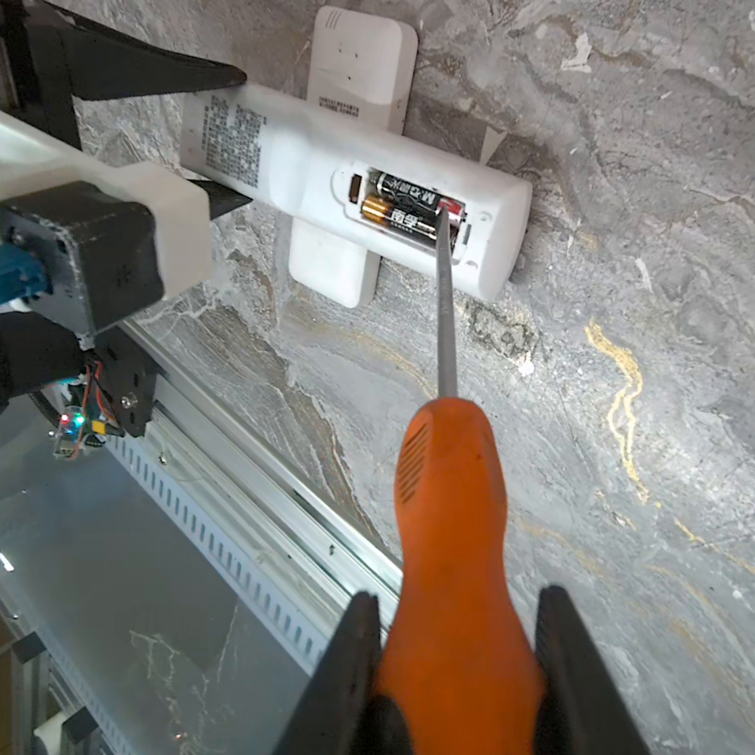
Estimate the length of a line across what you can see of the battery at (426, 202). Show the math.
Actual span: about 4.2 cm
Edges: (370, 181), (462, 215)
Span in pixels = sqrt((462 - 370)^2 + (215 - 181)^2) = 98 px
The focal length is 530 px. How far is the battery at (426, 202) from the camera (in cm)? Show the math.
Depth = focal length * actual span / span in pixels = 530 * 4.2 / 98 = 22.7 cm
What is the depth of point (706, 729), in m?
0.231
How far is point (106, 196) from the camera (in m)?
0.150
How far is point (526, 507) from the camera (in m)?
0.258
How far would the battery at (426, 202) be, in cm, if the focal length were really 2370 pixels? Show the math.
Depth = focal length * actual span / span in pixels = 2370 * 4.2 / 98 = 101.6 cm
